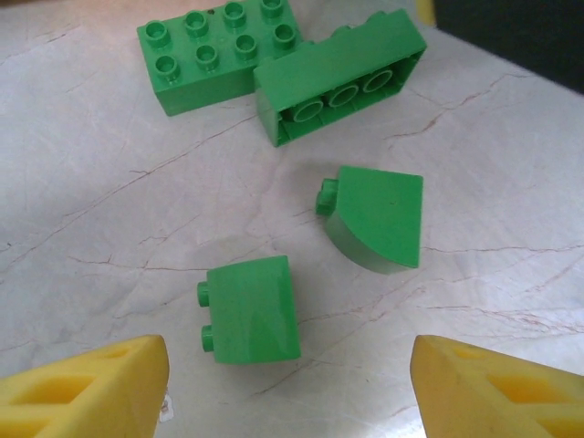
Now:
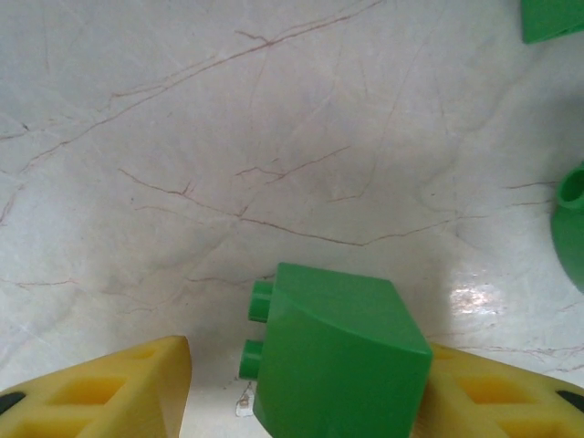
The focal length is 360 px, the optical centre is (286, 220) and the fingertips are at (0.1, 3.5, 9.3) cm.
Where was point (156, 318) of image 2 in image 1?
[83, 346]
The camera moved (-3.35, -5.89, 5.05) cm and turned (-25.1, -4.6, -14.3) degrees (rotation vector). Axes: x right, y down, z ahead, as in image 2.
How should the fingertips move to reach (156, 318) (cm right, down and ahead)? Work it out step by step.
Match in image 1: (83, 346)
Lens distortion: small
Corrected for the turn = (83, 346) rotated by (25.1, 4.6, 14.3) degrees = (120, 136)
Parallax in y = 136 − 318 = -182 px
Pixels from centre = 136 − 220 = -84 px
Depth = (focal length × move down − pixels from centre × move ahead) / parallax = (360 × (-5.89) − (-84) × 5.05) / (-182) = (-2120.4 − (-424.2)) / (-182) = -1696.2 / (-182) = 9.3 cm
Right of the camera = (x − centre x) × depth / focal length = (156 − 286) × 9.3 / 360 = -3.4 cm
Down from the camera = (y − centre y) × depth / focal length = (318 − 220) × 9.3 / 360 = 2.5 cm
Offset = (right, down, depth) − fingertips = (-3.4, 2.5, 9.3) − (0.1, 3.5, 9.3) = (-3.5, -1.0, 0.0) cm
Would closing now pinch that exact spot? maybe
